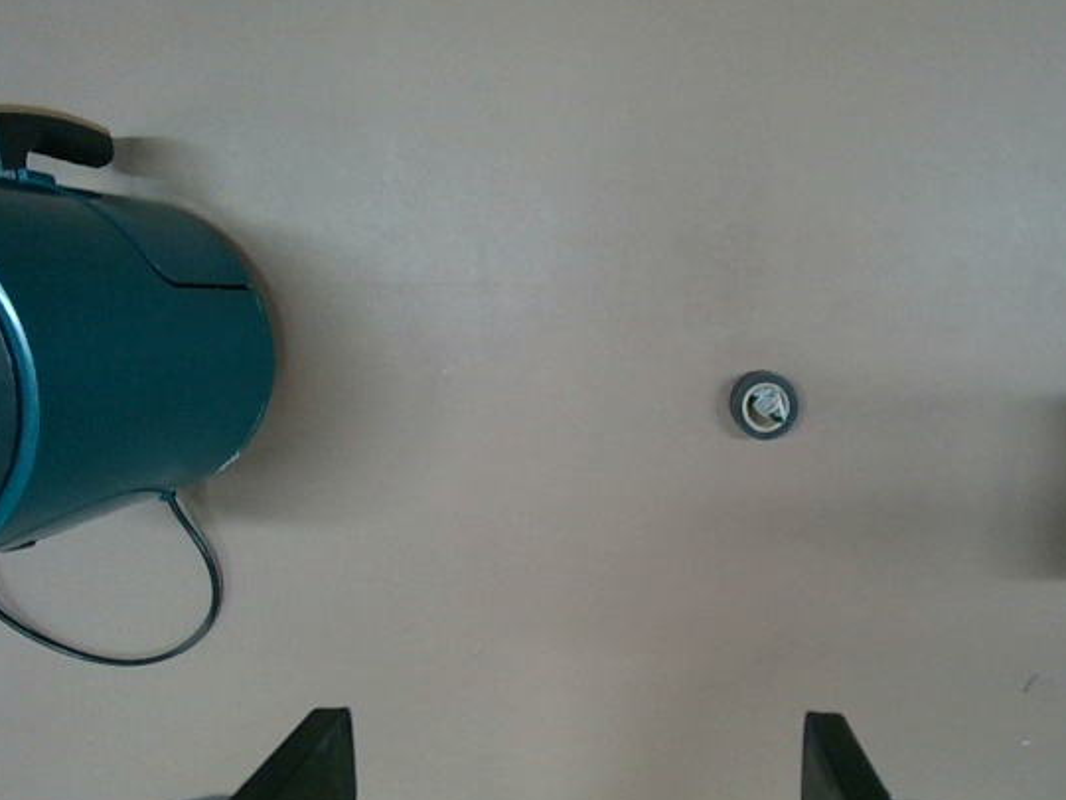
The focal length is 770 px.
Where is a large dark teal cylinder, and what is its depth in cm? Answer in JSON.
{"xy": [131, 340], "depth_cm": 44.9}
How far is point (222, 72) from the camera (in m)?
0.581
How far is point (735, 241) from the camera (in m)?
0.598
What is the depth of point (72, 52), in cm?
58.1
